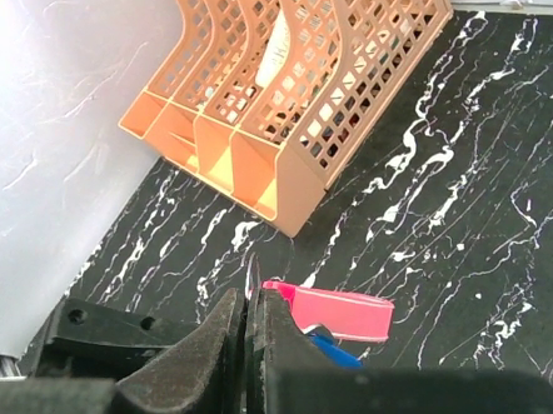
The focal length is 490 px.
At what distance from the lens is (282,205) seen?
1.688 ft

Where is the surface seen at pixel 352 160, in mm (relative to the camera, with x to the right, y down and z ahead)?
(84, -51, 551)

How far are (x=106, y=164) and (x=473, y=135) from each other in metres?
0.530

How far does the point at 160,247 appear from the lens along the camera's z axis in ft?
2.191

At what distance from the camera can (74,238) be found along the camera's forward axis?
762 millimetres

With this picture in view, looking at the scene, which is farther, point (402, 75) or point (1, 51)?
point (1, 51)

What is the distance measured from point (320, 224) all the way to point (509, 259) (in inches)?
7.71

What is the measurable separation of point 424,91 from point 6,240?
1.965 feet

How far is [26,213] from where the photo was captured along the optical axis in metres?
0.709

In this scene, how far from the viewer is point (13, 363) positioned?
0.750m

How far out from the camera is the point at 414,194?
0.483 meters

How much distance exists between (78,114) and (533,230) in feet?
1.978

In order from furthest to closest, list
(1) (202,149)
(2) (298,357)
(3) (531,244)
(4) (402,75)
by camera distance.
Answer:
1. (1) (202,149)
2. (4) (402,75)
3. (3) (531,244)
4. (2) (298,357)

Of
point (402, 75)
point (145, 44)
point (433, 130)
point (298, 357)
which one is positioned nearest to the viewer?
point (298, 357)

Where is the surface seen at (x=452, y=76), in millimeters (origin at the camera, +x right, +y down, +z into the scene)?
(186, -137, 530)

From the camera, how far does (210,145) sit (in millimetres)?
624

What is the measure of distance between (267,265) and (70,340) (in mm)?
345

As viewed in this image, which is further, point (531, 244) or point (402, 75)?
point (402, 75)

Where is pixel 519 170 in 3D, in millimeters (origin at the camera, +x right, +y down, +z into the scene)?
(214, -32, 434)

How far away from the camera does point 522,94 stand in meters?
0.472

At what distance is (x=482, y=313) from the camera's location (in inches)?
15.37

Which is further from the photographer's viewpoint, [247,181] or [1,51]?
[1,51]

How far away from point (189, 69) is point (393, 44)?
12.43 inches
